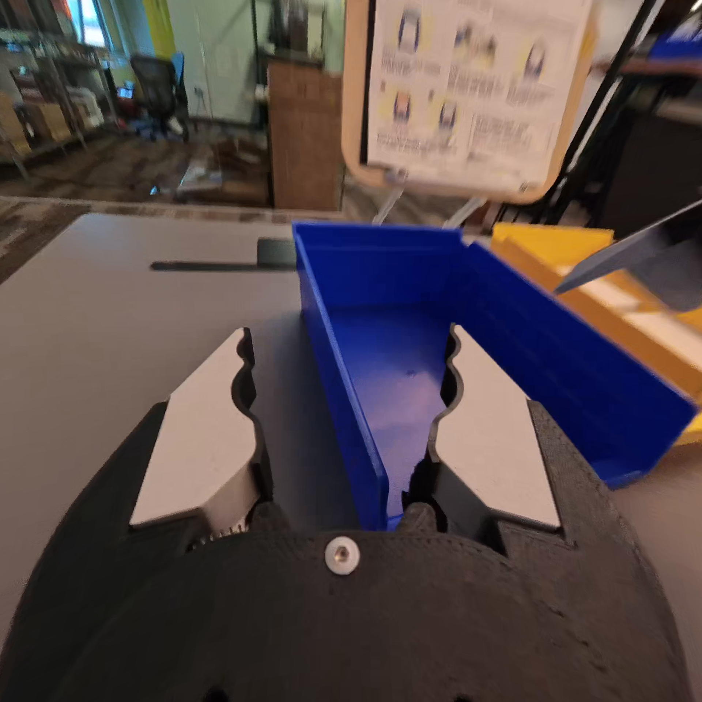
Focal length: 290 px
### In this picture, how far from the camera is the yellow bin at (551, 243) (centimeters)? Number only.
43.6

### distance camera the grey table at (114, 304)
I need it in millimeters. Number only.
327

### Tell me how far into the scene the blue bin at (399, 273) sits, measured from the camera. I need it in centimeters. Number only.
37.8

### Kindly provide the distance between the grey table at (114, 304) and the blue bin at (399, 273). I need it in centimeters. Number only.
33.2

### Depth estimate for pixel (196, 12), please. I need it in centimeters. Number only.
445.0

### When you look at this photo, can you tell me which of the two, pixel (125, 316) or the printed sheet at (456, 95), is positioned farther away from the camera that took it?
printed sheet at (456, 95)

